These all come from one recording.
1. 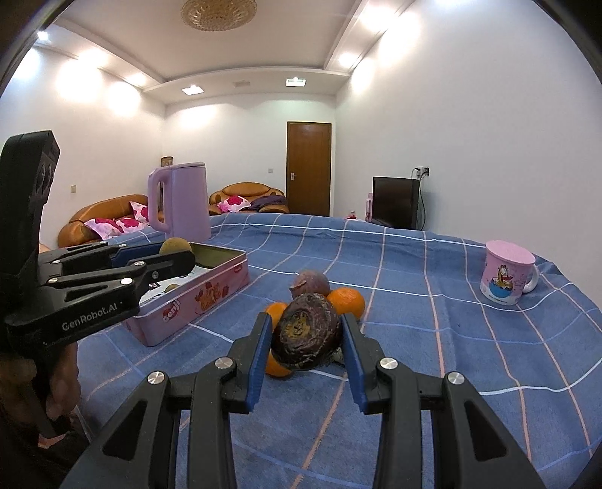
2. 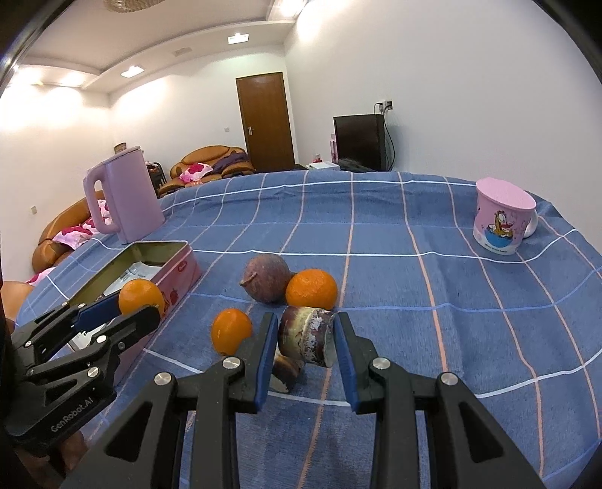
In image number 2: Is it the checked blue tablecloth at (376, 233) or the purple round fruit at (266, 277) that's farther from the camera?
checked blue tablecloth
